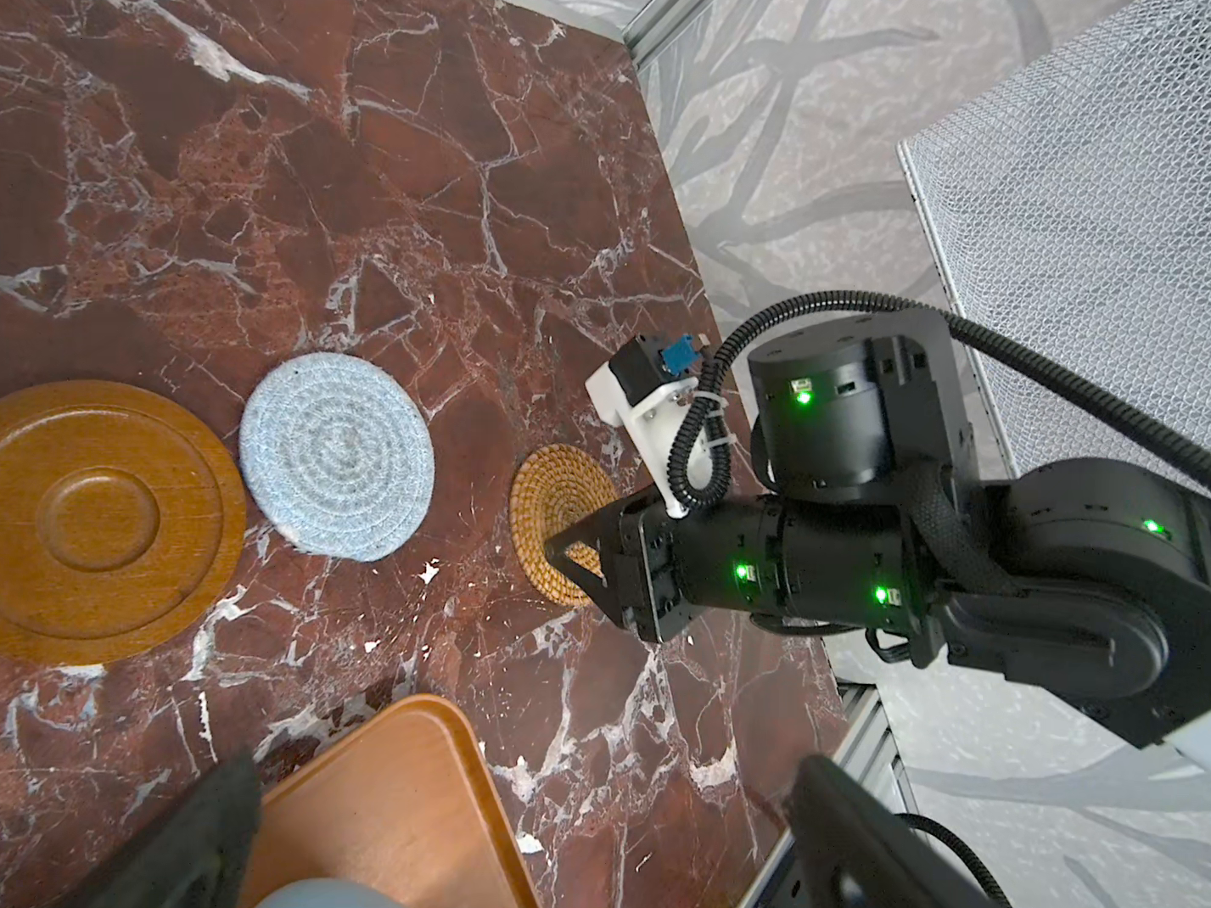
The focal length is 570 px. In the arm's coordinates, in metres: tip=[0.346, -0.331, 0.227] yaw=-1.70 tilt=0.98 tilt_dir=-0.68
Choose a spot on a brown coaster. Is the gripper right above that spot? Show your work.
Brown coaster: pixel (75, 513)
Going straight down, the gripper lands at: (216, 718)
Gap right in the image ~ -0.066 m
Gap up in the image ~ 0.075 m
Image right, in the arm's axes = (cos(yaw), sin(yaw)) = (cos(-1.70), sin(-1.70)) = (-0.129, -0.992)
Image up, in the arm's axes = (-sin(yaw), cos(yaw)) = (0.992, -0.129)
Move = gap right * image right + gap up * image up = -0.066 * (-0.129, -0.992) + 0.075 * (0.992, -0.129) = (0.083, 0.056) m
Target = tip + move = (0.346, -0.331) + (0.083, 0.056) = (0.429, -0.275) m
Distance to move = sqrt(0.083**2 + 0.056**2) = 0.100 m
Lined up (within 0.02 m)? 0.100 >= 0.02, so no
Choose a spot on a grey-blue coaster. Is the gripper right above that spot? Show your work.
Grey-blue coaster: pixel (335, 432)
Going straight down, the gripper lands at: (216, 718)
Gap right in the image ~ 0.035 m
Gap up in the image ~ 0.132 m
Image right, in the arm's axes = (cos(yaw), sin(yaw)) = (cos(-1.70), sin(-1.70)) = (-0.129, -0.992)
Image up, in the arm's axes = (-sin(yaw), cos(yaw)) = (0.992, -0.129)
Move = gap right * image right + gap up * image up = 0.035 * (-0.129, -0.992) + 0.132 * (0.992, -0.129) = (0.126, -0.052) m
Target = tip + move = (0.346, -0.331) + (0.126, -0.052) = (0.472, -0.383) m
Distance to move = sqrt(0.126**2 + (-0.052)**2) = 0.136 m
Lined up (within 0.02 m)? 0.136 >= 0.02, so no
